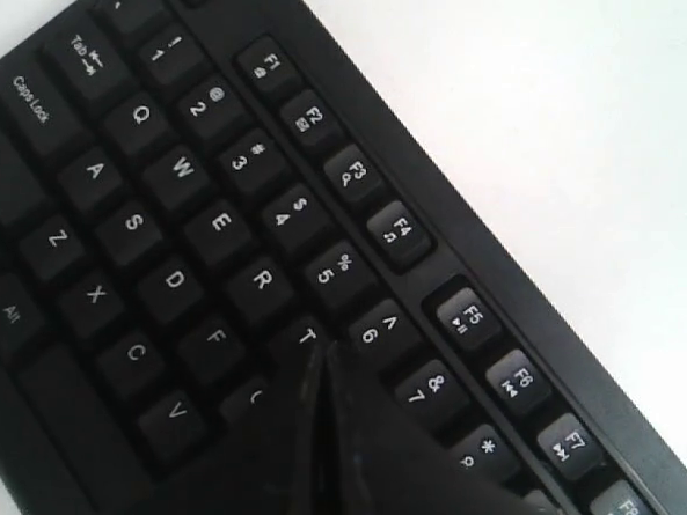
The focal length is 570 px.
What's the left-right separation from the fingertips to the keyboard @ [178, 221] (centimeters)? Answer in JSON. Positive means right.
Answer: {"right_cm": -3.8}
In the direction the gripper is pointing, how far off is the keyboard @ [178, 221] (centimeters)? Answer in JSON.
Answer: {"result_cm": 4.6}
